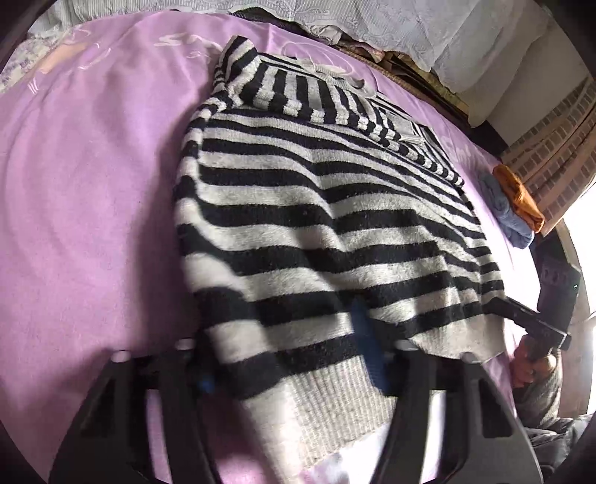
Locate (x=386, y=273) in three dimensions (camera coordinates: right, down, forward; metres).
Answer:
(0.058, 0.019, 0.139)

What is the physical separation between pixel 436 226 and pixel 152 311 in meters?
0.226

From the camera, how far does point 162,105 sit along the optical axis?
0.424ft

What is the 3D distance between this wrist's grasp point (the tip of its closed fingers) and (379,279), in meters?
0.054

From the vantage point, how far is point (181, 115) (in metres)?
0.134

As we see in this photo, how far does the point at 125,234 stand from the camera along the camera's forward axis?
87mm

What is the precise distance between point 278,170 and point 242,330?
106 millimetres

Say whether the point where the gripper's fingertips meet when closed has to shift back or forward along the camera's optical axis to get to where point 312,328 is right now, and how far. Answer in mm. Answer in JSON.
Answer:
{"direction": "back", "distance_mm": 28}

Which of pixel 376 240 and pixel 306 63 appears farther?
pixel 306 63

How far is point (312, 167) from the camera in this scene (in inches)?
6.84

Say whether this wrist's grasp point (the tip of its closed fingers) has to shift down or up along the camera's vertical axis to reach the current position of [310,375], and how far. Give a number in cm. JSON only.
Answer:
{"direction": "down", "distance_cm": 2.3}

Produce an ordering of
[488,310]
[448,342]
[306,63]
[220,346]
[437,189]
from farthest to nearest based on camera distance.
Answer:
[306,63] > [437,189] > [488,310] > [448,342] > [220,346]

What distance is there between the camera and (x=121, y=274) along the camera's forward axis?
80 mm

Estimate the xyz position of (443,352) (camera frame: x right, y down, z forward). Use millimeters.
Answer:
(107, 79, 128)

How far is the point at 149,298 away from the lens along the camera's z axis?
0.084 meters

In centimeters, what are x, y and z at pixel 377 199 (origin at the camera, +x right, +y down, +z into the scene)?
(6.2, -3.4, 16.3)

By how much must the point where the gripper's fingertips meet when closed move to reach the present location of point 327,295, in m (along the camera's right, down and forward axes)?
(0.017, -0.008, -0.013)

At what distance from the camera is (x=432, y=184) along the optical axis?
255mm

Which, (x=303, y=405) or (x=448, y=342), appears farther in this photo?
(x=448, y=342)

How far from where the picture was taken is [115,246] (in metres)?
0.082

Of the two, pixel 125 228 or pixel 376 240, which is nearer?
pixel 125 228

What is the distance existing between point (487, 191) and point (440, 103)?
0.434 m

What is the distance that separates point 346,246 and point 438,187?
0.212 meters

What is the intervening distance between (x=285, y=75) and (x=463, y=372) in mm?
332

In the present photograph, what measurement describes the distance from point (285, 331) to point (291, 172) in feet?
0.332

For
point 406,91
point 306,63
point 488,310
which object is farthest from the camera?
point 406,91

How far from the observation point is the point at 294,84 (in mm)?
226
